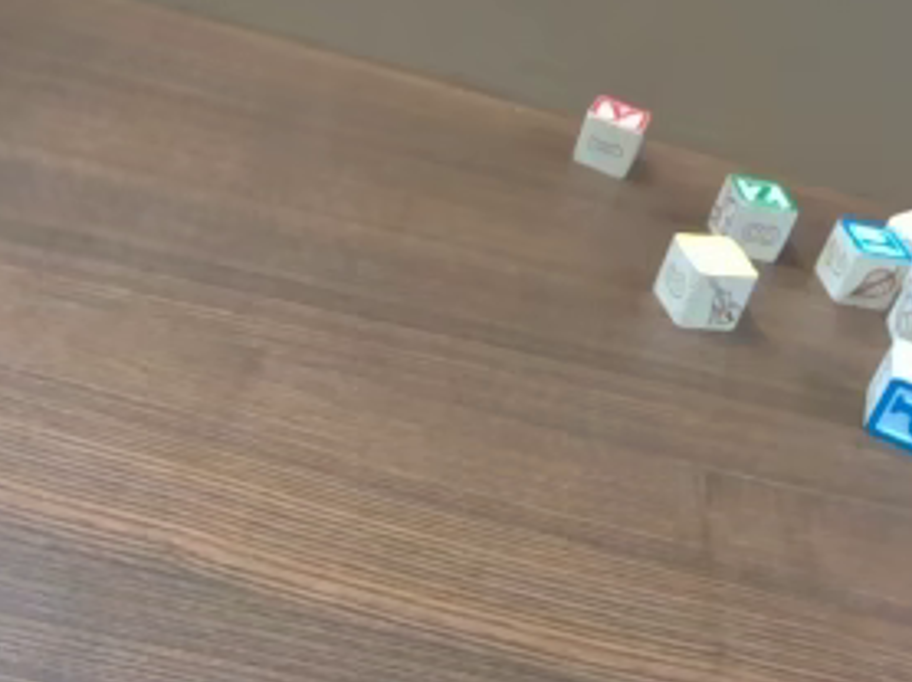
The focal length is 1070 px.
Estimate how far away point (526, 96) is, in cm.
63.7
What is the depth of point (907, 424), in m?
0.424
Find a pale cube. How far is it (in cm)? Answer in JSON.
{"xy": [706, 273], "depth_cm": 45.4}
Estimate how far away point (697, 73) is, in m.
0.618
